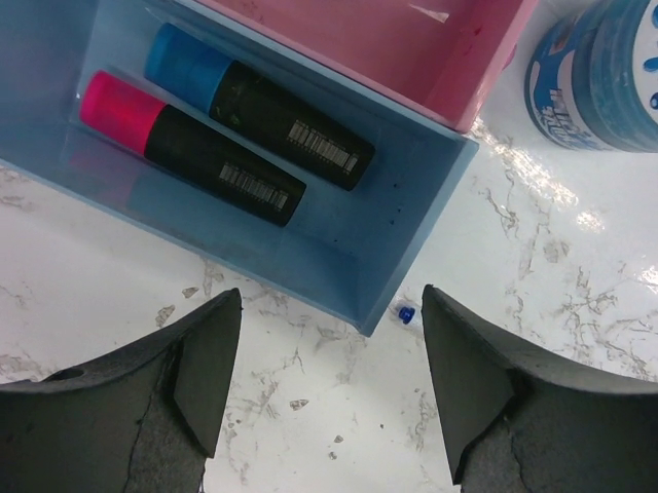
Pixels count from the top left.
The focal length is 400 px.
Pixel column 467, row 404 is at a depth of 9.9 centimeters.
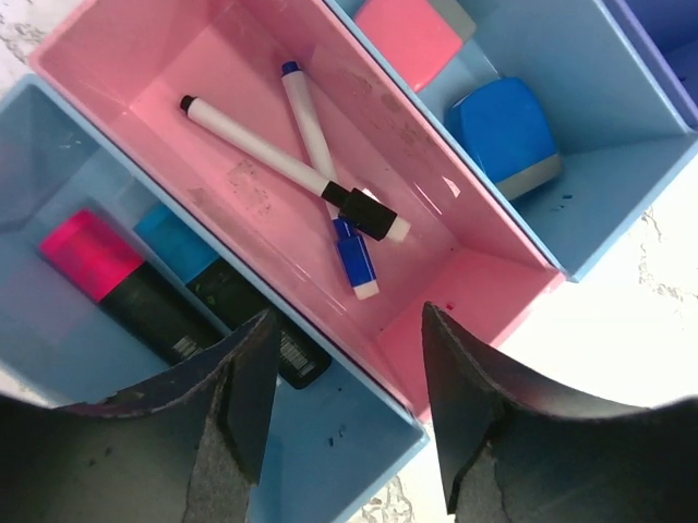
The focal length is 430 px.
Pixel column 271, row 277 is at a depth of 13.9 centimeters.
